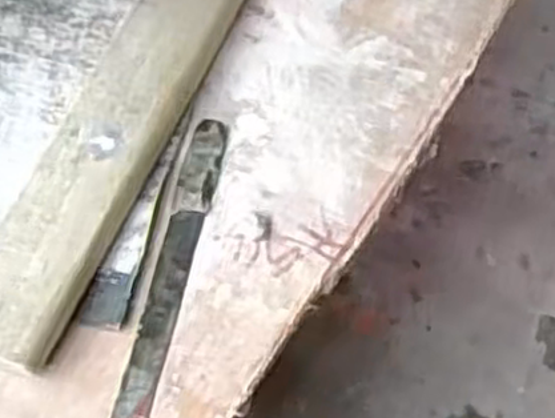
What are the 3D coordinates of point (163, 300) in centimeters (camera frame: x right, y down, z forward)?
(-4.0, 3.2, 33.9)

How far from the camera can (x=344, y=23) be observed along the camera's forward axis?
399mm

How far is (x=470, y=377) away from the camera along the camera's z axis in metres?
0.600

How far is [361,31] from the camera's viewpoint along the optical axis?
0.398 meters

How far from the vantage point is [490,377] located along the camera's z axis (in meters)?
0.600

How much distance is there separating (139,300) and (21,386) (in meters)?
0.048

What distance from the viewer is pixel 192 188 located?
0.359 metres

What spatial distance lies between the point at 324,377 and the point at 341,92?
27.0 cm

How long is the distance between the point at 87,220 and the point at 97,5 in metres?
0.115

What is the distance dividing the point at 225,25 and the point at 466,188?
0.320 metres

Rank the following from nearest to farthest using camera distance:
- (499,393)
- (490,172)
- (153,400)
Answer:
(153,400) → (499,393) → (490,172)

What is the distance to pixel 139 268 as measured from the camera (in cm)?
34.3

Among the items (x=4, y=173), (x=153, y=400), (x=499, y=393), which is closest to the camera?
(x=153, y=400)

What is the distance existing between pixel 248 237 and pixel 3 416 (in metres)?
0.103

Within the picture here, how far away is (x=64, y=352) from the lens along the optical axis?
331 millimetres

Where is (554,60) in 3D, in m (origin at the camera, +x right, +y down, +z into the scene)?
(0.214, -0.114, 0.718)

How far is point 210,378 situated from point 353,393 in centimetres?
29.0

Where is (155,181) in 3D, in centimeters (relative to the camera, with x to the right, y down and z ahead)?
(-4.6, -1.0, 35.9)

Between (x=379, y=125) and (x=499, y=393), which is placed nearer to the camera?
(x=379, y=125)

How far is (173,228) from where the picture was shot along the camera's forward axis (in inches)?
13.85

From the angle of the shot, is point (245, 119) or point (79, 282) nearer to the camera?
point (79, 282)

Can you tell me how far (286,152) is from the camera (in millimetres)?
369

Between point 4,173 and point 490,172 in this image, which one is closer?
point 4,173
